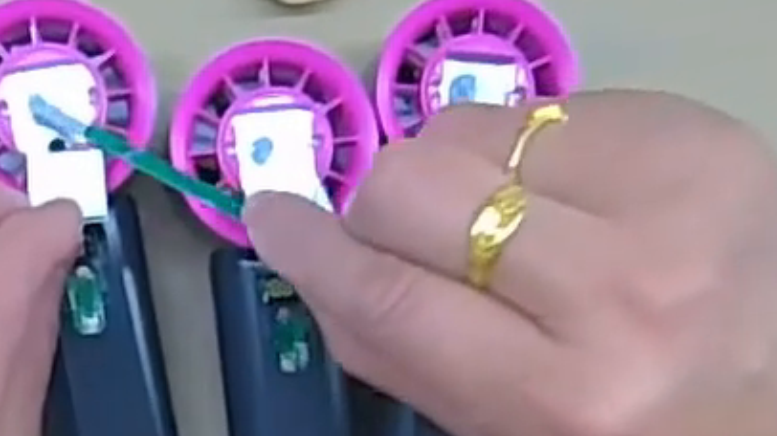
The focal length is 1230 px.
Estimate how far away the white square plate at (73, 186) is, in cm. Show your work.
Endpoints: (26, 185), (106, 185)
Actual span ≈ 2.2 cm
Apparent span = 106 − 26 = 80 px
Distance from the camera = focal length × actual span / apparent span = 1230 × 2.2 / 80 = 33.8 cm
